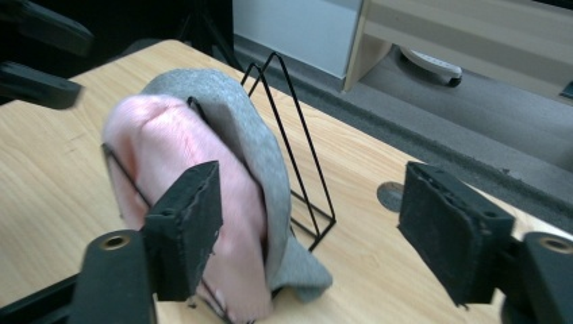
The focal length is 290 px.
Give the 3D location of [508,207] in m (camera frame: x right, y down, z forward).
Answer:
(0.289, 0.059, 0.378)

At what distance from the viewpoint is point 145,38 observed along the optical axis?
1.376m

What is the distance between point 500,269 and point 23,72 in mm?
248

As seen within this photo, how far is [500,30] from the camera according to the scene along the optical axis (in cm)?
102.6

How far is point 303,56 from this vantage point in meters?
1.579

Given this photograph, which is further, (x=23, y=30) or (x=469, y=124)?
(x=469, y=124)

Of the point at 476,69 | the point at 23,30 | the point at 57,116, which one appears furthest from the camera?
the point at 476,69

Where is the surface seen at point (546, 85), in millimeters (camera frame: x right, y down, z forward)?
(931, -272, 1041)

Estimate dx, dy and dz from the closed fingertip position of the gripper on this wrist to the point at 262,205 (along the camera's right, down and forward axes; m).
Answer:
(-0.023, 0.020, 0.068)

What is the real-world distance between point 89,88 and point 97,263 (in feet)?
1.785

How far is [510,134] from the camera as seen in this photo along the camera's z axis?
4.564 feet

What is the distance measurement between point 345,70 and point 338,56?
8.2 centimetres

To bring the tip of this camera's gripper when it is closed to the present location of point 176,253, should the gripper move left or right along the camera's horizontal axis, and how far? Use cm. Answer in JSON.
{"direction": "left", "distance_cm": 3.4}

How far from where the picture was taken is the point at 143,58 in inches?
22.15

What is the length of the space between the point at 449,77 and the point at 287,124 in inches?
61.82

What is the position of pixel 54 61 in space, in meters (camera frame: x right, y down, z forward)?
(-0.932, -0.405, 1.175)

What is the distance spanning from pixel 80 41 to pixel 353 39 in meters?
1.312

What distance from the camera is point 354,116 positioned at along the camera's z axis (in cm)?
142.3

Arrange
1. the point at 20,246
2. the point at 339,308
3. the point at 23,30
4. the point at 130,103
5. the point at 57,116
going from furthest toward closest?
the point at 57,116 > the point at 20,246 > the point at 339,308 > the point at 23,30 > the point at 130,103

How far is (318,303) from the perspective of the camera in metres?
0.285

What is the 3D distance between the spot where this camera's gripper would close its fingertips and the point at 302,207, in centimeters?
25.2

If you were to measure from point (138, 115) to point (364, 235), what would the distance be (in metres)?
0.273

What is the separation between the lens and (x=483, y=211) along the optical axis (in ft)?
0.220

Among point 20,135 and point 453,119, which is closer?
point 20,135

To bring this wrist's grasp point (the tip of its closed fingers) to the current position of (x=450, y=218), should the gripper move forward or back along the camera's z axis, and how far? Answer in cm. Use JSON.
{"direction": "back", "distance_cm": 3.9}

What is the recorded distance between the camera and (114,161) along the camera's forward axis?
173 mm

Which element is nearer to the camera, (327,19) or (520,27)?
(520,27)
